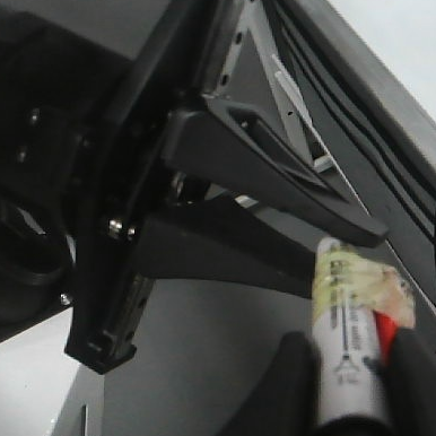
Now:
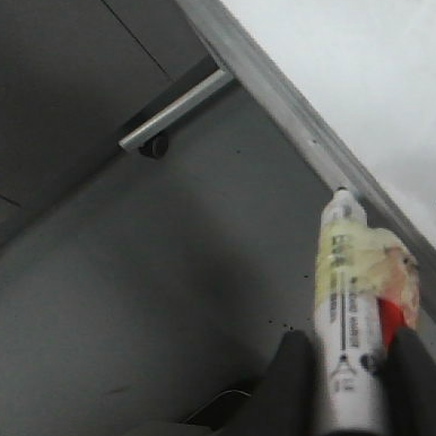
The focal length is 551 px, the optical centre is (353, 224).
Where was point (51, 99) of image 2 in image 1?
hidden
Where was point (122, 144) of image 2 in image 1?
hidden
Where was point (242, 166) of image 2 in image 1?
hidden
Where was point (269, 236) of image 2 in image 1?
hidden
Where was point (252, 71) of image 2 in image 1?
[432, 145]
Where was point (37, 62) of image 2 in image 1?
hidden
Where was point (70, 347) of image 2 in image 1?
[102, 403]
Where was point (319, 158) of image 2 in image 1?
out of view
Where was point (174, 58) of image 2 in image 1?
hidden
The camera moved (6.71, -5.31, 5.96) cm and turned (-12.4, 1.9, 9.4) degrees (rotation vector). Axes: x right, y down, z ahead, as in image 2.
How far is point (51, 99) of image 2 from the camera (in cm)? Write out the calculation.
Same point in image 1: hidden, so can't triangulate
Estimated depth ≈ 106.4 cm
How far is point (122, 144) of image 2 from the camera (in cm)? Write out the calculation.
Same point in image 1: hidden, so can't triangulate
Estimated depth ≈ 119.5 cm
